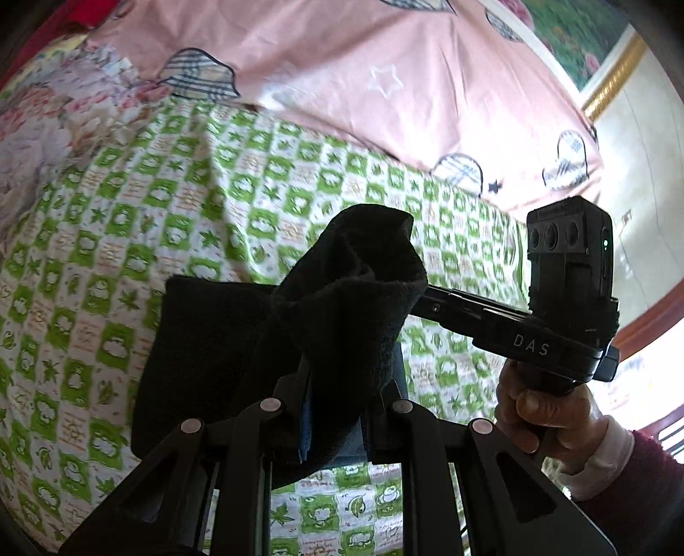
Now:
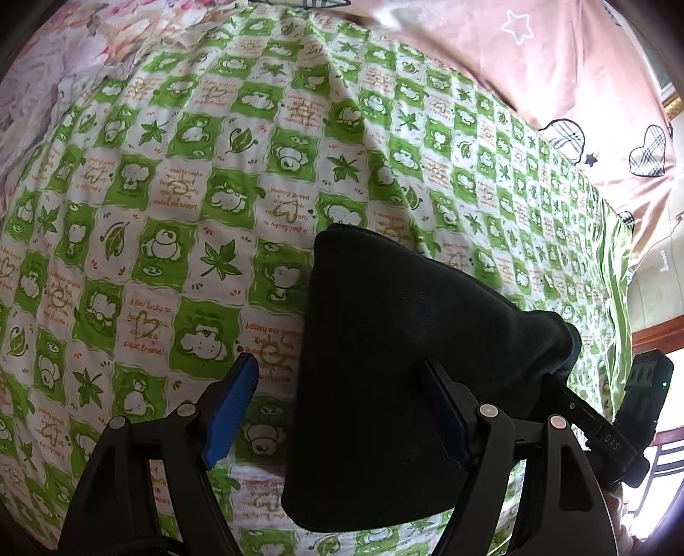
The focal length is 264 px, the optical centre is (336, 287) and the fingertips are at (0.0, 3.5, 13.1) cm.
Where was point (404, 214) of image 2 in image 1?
[244, 267]
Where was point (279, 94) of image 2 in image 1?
[175, 187]
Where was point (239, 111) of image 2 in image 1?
[148, 202]
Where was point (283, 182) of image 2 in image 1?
[168, 252]
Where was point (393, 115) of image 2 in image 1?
[258, 191]
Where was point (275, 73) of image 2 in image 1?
[175, 169]
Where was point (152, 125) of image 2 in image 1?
[97, 211]
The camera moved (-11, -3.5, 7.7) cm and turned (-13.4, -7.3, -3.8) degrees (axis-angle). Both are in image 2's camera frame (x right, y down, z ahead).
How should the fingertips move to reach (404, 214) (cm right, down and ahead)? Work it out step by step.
In image 1: (244, 267)
Lens distortion: small
With the camera's turn undone = (244, 267) rotated by (13.4, 7.3, 3.8) degrees = (281, 199)
Shift in x = 281 - 404 = -123 px
Pixels from centre = 281 - 336 = -55 px
Depth = (focal length · move right - pixels from centre · move ahead) / shift = (264 · (-11) - (-55) · 7.7) / (-123) = (-2904 - (-423.5)) / (-123) = -2480.5 / (-123) = 20.2 cm
Right of the camera ≈ 5.5 cm
Down from the camera ≈ -5.8 cm
Offset = (right, down, depth) - fingertips = (5.5, -5.8, 20.2) - (0.0, 3.5, 13.1) = (5.5, -9.3, 7.1) cm
Between the fingers? no
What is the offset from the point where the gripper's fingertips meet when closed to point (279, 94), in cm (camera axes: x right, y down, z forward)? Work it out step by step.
In image 1: (175, 187)
Lens distortion: too large to triangulate
Depth by eye ≈ 18.0 cm
Right of the camera ≈ -4.9 cm
Down from the camera ≈ -16.7 cm
Offset = (right, down, depth) - fingertips = (-4.9, -16.7, 18.0) - (0.0, 3.5, 13.1) = (-4.9, -20.2, 4.9) cm
Between the fingers? no
